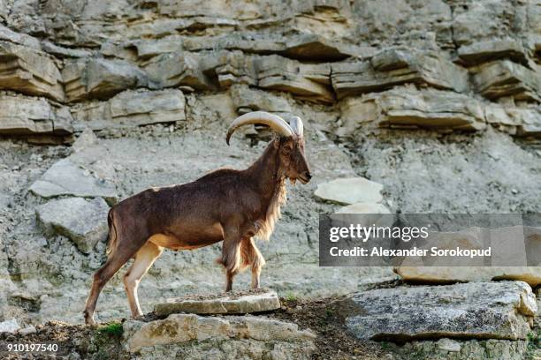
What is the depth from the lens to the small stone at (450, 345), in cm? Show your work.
Edge pixels: (437, 342), (461, 348)
Actual span across the view ≈ 25.5 cm
Apparent span = √((461 - 437)² + (348 - 342)²) = 25 px
Focal length ≈ 760 px
Depth = focal length · actual span / apparent span = 760 · 25.5 / 25 = 775.2 cm
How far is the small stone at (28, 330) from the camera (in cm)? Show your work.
Edge pixels: (18, 332), (35, 327)
Actual span across the view ≈ 20.9 cm
Apparent span = √((35 - 18)² + (332 - 327)²) = 18 px
Depth = focal length · actual span / apparent span = 760 · 20.9 / 18 = 882.4 cm
